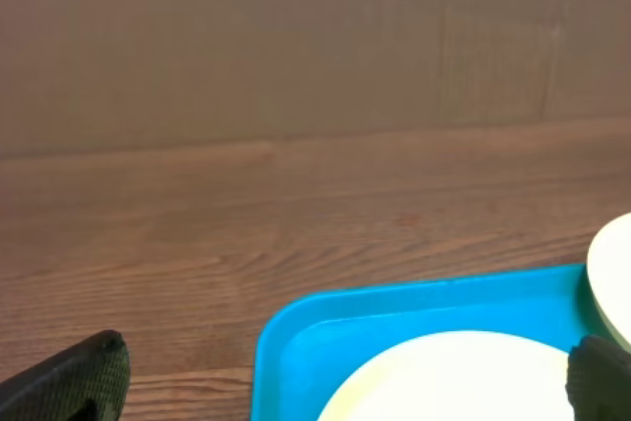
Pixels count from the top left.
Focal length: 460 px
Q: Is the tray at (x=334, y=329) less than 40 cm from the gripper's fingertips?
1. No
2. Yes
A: 2
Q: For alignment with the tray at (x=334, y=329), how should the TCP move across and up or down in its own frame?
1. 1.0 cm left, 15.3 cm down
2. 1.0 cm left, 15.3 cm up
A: 1
